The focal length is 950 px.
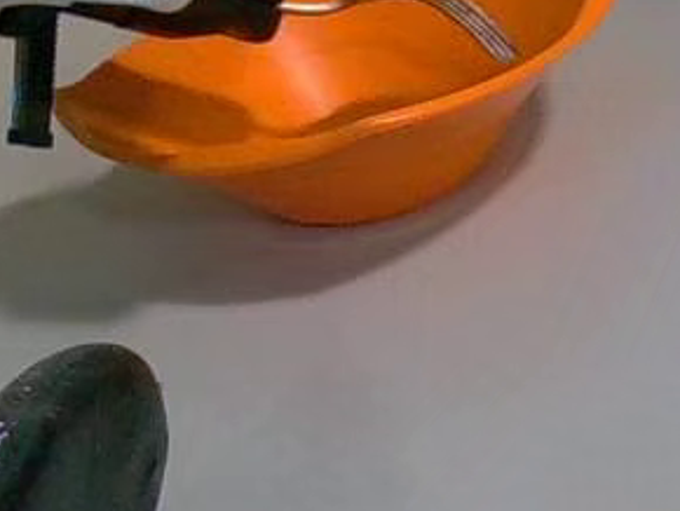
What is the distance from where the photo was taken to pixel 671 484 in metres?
0.19

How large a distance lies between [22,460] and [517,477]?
15.1 centimetres

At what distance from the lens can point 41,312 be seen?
13.05 inches

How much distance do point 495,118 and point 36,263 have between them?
0.18m

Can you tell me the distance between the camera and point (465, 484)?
0.688ft

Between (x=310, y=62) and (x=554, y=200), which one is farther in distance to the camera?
(x=310, y=62)

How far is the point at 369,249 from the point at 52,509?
23.5 cm

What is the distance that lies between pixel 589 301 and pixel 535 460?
58 millimetres

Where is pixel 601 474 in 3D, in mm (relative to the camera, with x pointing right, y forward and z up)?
(57, 199, -47)

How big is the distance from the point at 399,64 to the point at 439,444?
0.19 meters

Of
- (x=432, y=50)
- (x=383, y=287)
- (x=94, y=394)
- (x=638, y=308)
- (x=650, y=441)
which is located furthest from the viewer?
(x=432, y=50)

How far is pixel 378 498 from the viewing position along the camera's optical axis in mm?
214

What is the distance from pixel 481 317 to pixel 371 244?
0.195ft

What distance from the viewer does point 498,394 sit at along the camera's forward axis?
0.758 feet

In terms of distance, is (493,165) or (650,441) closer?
(650,441)

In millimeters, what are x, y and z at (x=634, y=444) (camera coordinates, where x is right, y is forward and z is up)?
(65, 204, -42)

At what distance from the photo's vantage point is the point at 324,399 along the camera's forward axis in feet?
0.82

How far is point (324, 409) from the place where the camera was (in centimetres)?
24.6

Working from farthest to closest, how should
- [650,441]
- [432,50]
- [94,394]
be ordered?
[432,50], [650,441], [94,394]

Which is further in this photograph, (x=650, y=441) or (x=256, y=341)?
(x=256, y=341)

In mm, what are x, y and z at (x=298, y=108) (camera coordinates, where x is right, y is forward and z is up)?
(-16, 381, 58)

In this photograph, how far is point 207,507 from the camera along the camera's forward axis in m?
0.23

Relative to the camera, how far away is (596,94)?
0.35m
